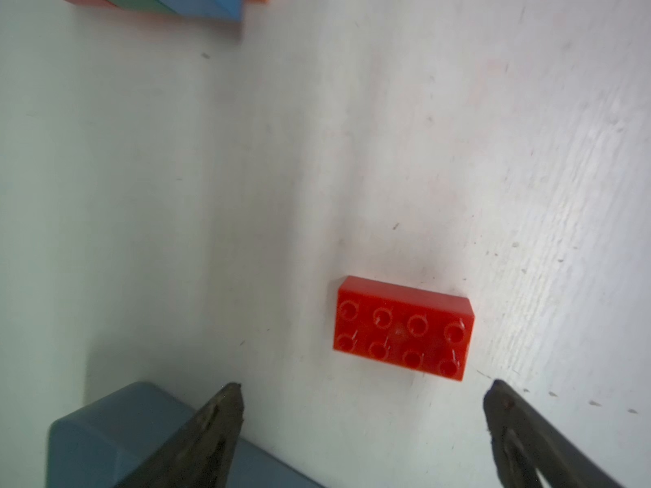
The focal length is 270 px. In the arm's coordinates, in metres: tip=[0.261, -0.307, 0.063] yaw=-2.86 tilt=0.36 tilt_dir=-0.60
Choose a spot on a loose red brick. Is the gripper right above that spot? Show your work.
Loose red brick: pixel (403, 327)
Going straight down, the gripper lands at: (384, 339)
Offset right in the image ~ 0.009 m
Offset up in the image ~ 0.007 m
Image right, in the arm's axes = (cos(yaw), sin(yaw)) = (cos(-2.86), sin(-2.86)) = (-0.961, -0.278)
Image up, in the arm's axes = (-sin(yaw), cos(yaw)) = (0.278, -0.961)
Move = offset right * image right + offset up * image up = 0.009 * (-0.961, -0.278) + 0.007 * (0.278, -0.961) = (-0.007, -0.009) m
New position = tip + move = (0.261, -0.307) + (-0.007, -0.009) = (0.254, -0.316) m
Length of the move = sqrt((-0.007)**2 + (-0.009)**2) = 0.011 m
Lined up (within 0.02 m)? 0.011 < 0.02, so yes
